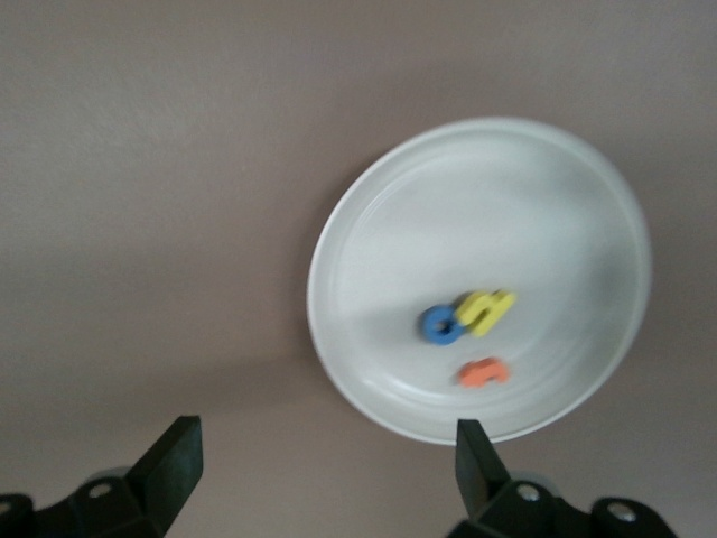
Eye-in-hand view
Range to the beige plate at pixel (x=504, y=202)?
0.259 m

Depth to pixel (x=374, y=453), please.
0.309 m

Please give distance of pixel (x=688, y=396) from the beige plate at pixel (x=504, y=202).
0.201 m

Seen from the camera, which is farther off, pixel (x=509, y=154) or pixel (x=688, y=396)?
pixel (x=688, y=396)

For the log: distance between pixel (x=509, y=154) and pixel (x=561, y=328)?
0.119 m

